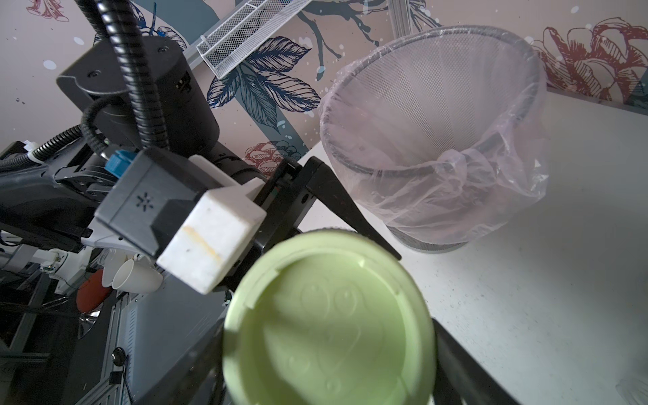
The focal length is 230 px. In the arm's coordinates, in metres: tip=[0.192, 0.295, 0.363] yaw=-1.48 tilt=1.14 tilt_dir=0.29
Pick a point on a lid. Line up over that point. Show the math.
Lid: at (329, 329)
Spot straight below the gripper: (326, 329)
Gap right in the image ≈ 0.001 m
Gap up in the image ≈ 0.000 m
Image right, in the arm's axes = (cos(yaw), sin(yaw)) = (cos(-1.48), sin(-1.48)) = (0.091, -0.996)
Image up, in the arm's axes = (-sin(yaw), cos(yaw)) = (0.996, 0.091)
Move = gap right × image right + gap up × image up = 0.001 × (0.091, -0.996) + 0.000 × (0.996, 0.091) = (0.000, -0.001) m
Goal = tip + move = (0.192, 0.295) + (0.000, -0.001) = (0.192, 0.294) m
Length of the move = √(0.000² + (-0.001)²) = 0.001 m
Lined up before moving (within 0.02 m)? 0.001 < 0.02, so yes
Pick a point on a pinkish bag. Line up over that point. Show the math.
Pinkish bag: at (435, 134)
Spot straight below the gripper: (326, 329)
Gap right in the image ≈ 0.121 m
Gap up in the image ≈ 0.334 m
Image right, in the arm's axes = (cos(yaw), sin(yaw)) = (cos(-1.48), sin(-1.48)) = (0.091, -0.996)
Image up, in the arm's axes = (-sin(yaw), cos(yaw)) = (0.996, 0.091)
Move = gap right × image right + gap up × image up = 0.121 × (0.091, -0.996) + 0.334 × (0.996, 0.091) = (0.344, -0.090) m
Goal = tip + move = (0.192, 0.295) + (0.344, -0.090) = (0.536, 0.205) m
Length of the move = √(0.344² + (-0.090)²) = 0.356 m
Lined up before moving (within 0.02 m)? 0.356 ≥ 0.02, so no
